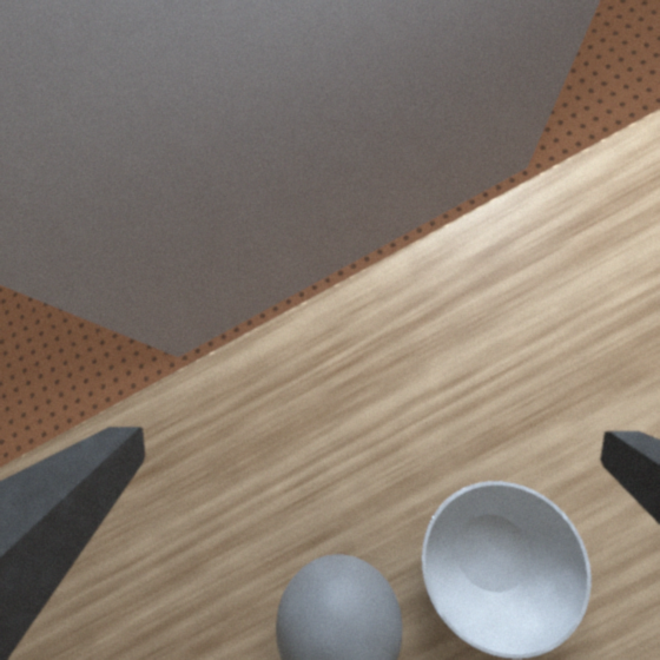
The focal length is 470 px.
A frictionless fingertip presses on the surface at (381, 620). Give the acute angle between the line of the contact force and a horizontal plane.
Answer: 39 degrees
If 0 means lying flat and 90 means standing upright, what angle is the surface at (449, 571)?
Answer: 42 degrees
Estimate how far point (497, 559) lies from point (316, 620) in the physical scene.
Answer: 114 mm
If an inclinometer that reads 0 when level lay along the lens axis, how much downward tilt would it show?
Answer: 73 degrees
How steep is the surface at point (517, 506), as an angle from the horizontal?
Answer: 48 degrees
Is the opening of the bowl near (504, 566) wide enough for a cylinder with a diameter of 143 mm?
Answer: No
